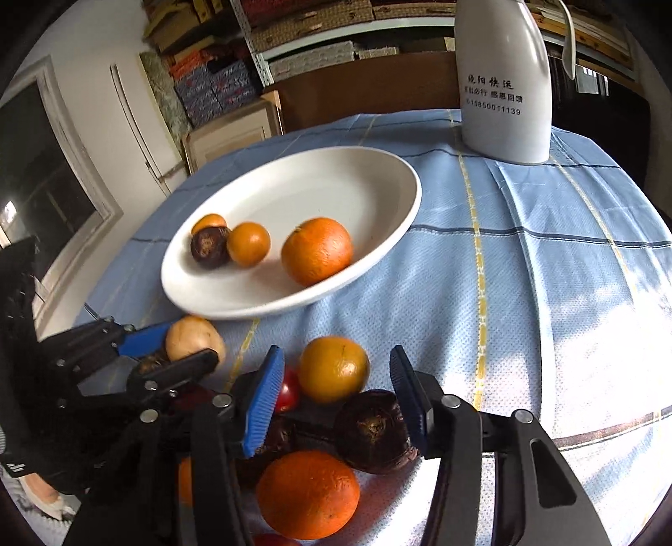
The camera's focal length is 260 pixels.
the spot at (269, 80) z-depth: 89.4 cm
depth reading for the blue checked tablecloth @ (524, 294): 14.0 cm
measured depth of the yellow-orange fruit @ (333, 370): 11.5 cm
